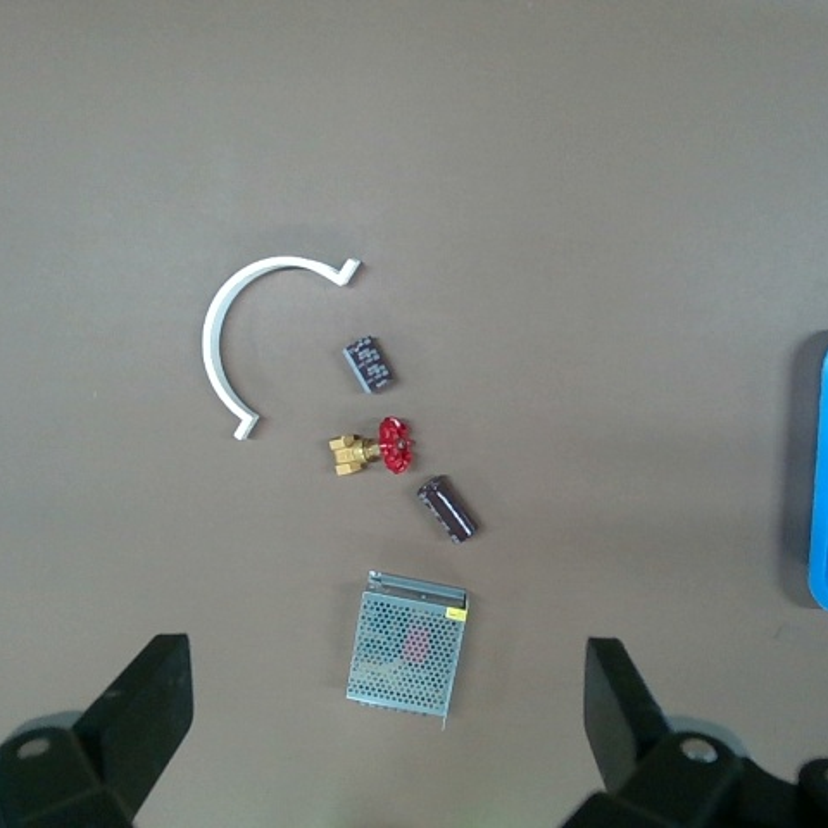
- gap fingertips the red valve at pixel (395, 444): 17.2 inches
